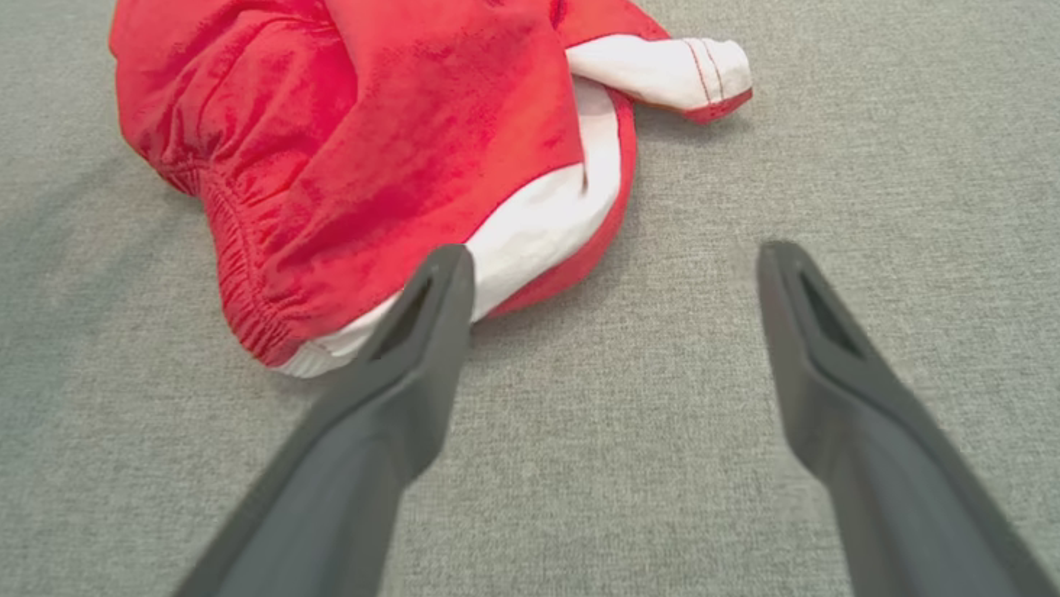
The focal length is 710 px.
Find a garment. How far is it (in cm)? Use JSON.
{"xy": [387, 65], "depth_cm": 21.5}
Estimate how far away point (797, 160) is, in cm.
27.2
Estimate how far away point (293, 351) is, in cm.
20.8
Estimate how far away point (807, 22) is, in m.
0.335
